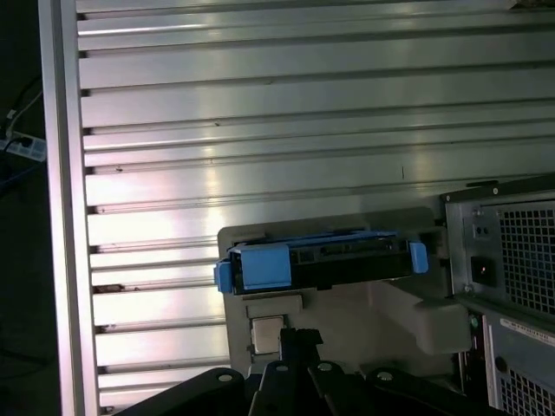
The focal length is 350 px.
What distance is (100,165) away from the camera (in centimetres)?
34.7

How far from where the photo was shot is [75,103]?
1.129ft

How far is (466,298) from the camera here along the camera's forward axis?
0.323m

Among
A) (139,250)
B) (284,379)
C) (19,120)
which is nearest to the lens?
(284,379)

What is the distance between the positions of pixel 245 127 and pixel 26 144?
114.7 centimetres

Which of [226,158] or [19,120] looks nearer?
[226,158]

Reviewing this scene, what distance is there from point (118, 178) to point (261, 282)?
0.232m

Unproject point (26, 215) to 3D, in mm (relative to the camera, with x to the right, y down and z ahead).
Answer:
(-849, 8, 1156)

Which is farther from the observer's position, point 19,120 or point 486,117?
point 19,120

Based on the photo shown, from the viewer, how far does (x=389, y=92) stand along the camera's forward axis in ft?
1.162

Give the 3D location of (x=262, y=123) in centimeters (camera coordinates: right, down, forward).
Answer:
(-1.4, -9.2, 35.1)

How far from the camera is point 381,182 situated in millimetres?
351

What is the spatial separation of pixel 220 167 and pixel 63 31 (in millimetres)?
212

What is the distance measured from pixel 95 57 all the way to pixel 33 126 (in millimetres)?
1041

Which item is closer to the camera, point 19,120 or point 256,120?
point 256,120

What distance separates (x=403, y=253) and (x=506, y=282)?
0.499 ft

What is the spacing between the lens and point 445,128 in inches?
13.96

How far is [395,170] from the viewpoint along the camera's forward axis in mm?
351

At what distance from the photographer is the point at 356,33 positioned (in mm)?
355

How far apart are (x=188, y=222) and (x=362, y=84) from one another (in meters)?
0.227

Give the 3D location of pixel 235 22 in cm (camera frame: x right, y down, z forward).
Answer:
(-4.2, -19.8, 35.3)

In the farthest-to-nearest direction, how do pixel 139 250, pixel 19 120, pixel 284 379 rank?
pixel 19 120
pixel 139 250
pixel 284 379

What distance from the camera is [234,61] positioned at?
352 mm
